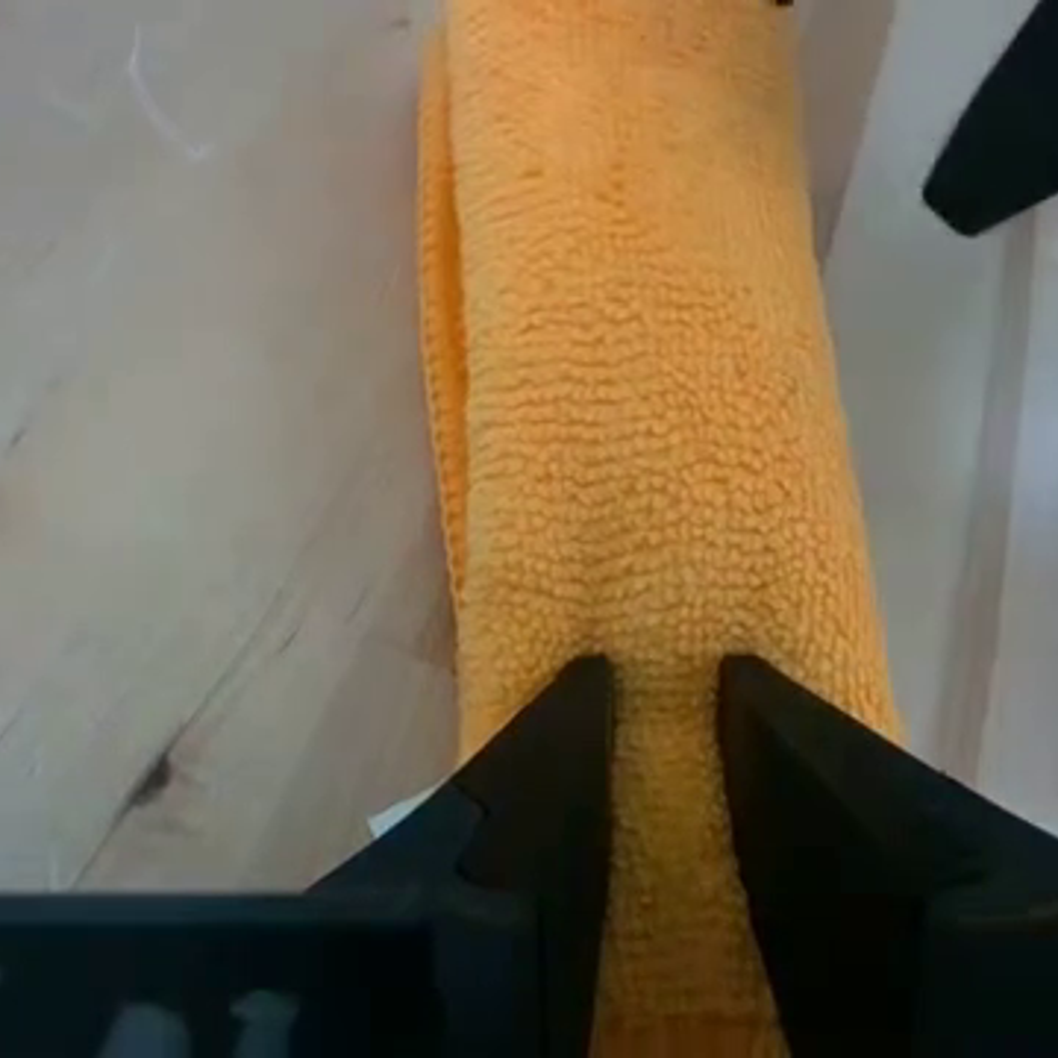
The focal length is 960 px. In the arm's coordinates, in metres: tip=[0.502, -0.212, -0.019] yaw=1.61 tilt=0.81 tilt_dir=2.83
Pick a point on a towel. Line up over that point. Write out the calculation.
Towel: pixel (653, 527)
Going straight down, the gripper lands at: (654, 703)
Offset right in the picture ~ -0.003 m
Offset up in the picture ~ 0.018 m
Picture right, in the arm's axes = (cos(yaw), sin(yaw)) = (cos(1.61), sin(1.61)) = (-0.039, 0.999)
Picture up, in the arm's axes = (-sin(yaw), cos(yaw)) = (-0.999, -0.039)
Move = offset right * picture right + offset up * picture up = -0.003 * (-0.039, 0.999) + 0.018 * (-0.999, -0.039) = (-0.018, -0.004) m
Target = tip + move = (0.502, -0.212) + (-0.018, -0.004) = (0.484, -0.216) m
Length of the move = sqrt((-0.018)**2 + (-0.004)**2) = 0.018 m
Lined up to begin with (within 0.02 m)? 0.018 < 0.02, so yes
